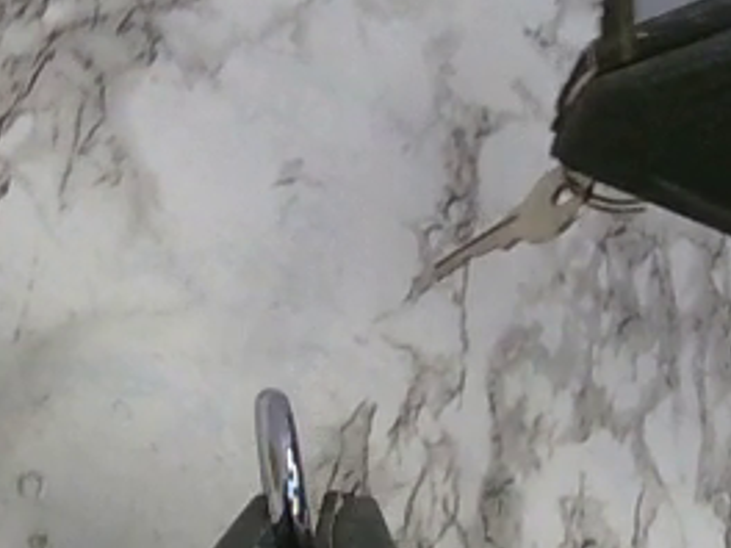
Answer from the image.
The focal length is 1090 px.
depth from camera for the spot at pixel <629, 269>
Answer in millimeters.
411 millimeters

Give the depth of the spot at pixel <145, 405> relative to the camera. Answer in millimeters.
236 millimeters

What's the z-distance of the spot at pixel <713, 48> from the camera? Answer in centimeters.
14 centimeters

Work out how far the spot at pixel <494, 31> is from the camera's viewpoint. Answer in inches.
16 inches

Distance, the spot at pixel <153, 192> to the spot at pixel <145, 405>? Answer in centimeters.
6 centimeters

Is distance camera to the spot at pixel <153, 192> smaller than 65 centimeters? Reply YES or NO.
YES

